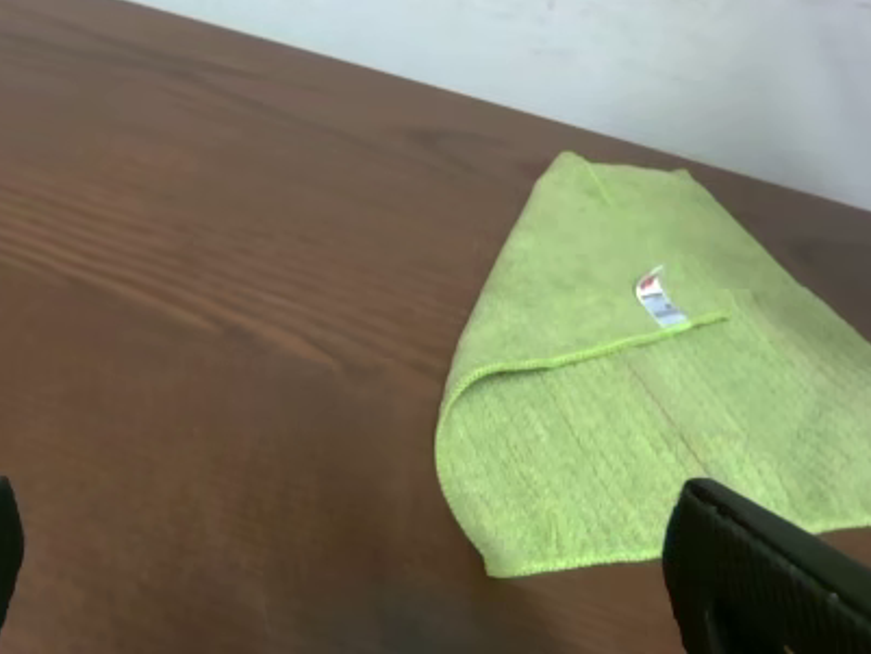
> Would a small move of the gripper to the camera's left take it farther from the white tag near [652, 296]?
yes
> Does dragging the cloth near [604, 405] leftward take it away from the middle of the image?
no
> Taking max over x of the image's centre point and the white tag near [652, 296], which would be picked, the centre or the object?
the object
